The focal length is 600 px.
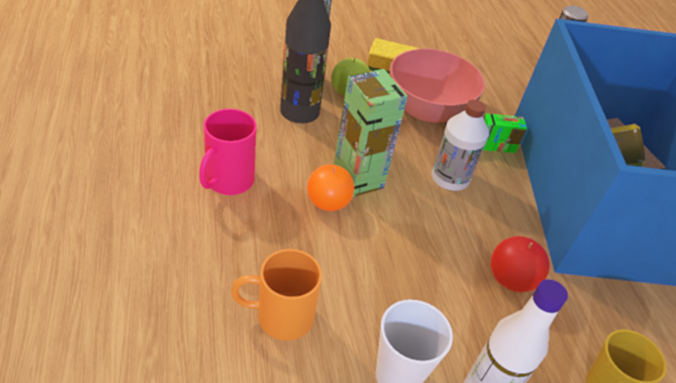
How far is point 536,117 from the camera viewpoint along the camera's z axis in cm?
108.8

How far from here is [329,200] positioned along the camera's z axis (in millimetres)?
928

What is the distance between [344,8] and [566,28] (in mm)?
567

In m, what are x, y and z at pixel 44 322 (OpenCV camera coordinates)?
(-0.382, 0.170, 0.772)

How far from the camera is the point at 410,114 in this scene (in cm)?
114.1

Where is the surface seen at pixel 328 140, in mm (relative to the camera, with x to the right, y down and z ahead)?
(-17, -92, 1090)

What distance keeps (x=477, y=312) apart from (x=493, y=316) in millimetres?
23

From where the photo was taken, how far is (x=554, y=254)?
94.8 centimetres

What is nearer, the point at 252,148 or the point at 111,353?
the point at 111,353

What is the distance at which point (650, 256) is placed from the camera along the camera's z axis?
0.91 metres

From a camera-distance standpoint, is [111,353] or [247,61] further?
[247,61]

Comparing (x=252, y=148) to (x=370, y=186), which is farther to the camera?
(x=370, y=186)

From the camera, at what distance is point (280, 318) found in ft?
2.50

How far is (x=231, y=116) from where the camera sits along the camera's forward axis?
94.9cm

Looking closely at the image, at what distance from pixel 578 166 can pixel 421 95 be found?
0.40 meters

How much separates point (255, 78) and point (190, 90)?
0.434 ft

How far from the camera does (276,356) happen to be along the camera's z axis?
30.77 inches
